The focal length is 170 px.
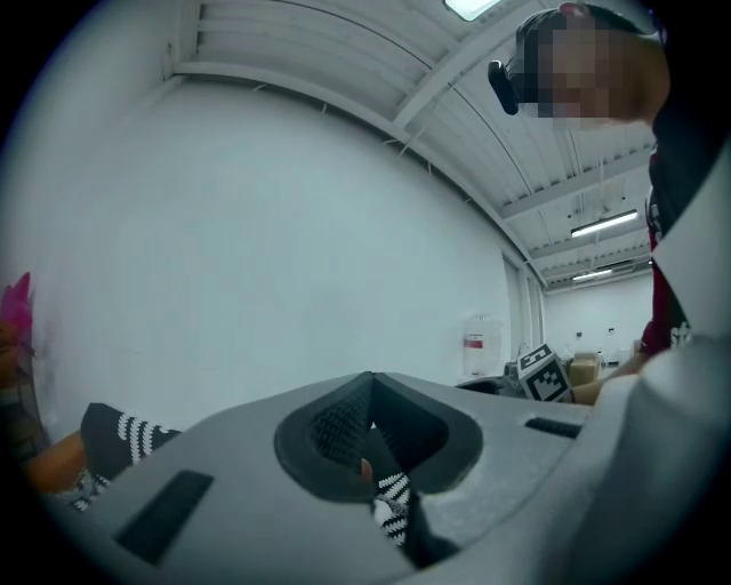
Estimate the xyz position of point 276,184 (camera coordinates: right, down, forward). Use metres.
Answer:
(-0.456, -0.517, 0.719)

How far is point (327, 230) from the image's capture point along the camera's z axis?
2.683 ft

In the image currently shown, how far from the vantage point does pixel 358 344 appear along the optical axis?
2.589 feet

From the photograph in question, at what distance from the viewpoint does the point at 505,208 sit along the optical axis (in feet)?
6.199

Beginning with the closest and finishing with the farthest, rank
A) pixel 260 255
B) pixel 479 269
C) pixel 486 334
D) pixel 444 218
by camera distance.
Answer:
1. pixel 260 255
2. pixel 486 334
3. pixel 444 218
4. pixel 479 269

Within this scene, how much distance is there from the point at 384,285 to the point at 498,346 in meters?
0.979

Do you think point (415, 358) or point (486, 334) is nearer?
point (415, 358)

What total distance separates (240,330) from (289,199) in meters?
0.633

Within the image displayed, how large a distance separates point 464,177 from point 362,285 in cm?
183.0

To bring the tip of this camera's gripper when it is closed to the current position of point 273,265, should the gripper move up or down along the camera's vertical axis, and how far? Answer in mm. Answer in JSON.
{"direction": "up", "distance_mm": 150}

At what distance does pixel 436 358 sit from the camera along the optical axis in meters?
1.044

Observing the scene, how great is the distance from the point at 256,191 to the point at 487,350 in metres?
1.678

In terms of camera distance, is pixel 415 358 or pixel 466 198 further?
pixel 466 198

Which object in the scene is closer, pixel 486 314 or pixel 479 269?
pixel 486 314

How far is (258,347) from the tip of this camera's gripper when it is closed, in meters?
0.660

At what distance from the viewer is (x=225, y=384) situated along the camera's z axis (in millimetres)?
483

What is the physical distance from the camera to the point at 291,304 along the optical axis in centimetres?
67.6

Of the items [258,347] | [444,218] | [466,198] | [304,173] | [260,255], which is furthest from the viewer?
[466,198]

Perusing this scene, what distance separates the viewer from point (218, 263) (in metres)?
0.549

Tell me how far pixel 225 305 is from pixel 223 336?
0.117 metres

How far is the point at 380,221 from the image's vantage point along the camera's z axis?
1.008 m

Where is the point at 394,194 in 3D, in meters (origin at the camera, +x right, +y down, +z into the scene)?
(0.181, -0.666, 1.126)

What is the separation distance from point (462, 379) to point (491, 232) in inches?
80.67

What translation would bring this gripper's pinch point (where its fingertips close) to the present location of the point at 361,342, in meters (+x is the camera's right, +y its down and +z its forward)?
(-0.044, 0.202, 0.690)

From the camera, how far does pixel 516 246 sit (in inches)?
98.02

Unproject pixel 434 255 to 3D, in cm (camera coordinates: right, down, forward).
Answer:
(48.4, -24.7, 121.5)

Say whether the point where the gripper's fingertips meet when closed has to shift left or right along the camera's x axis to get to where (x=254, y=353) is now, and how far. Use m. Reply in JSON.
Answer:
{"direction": "left", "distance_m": 0.447}
